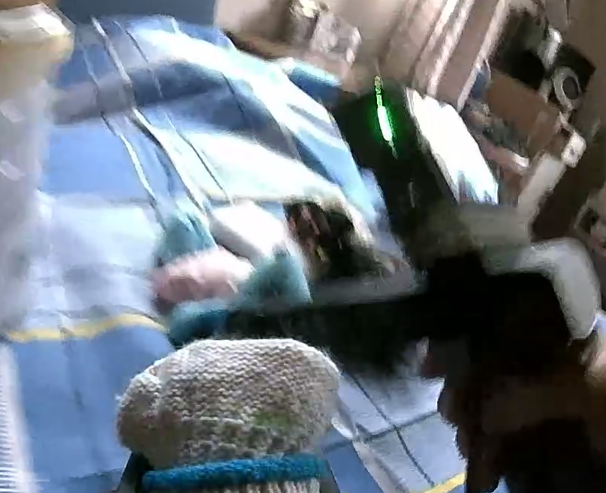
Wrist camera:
Now find how far the spot at pixel <533, 259> is from the spot at pixel <88, 389>.
A. 32.1cm
B. 21.0cm
C. 13.7cm
B.
farther from camera: the spot at pixel <287, 96> or the spot at pixel <76, 305>?
A. the spot at pixel <287, 96>
B. the spot at pixel <76, 305>
A.
How far off is the spot at pixel <438, 204> from the spot at pixel <465, 73>?
A. 375.4cm
B. 172.6cm
C. 79.4cm
D. 36.5cm
B.
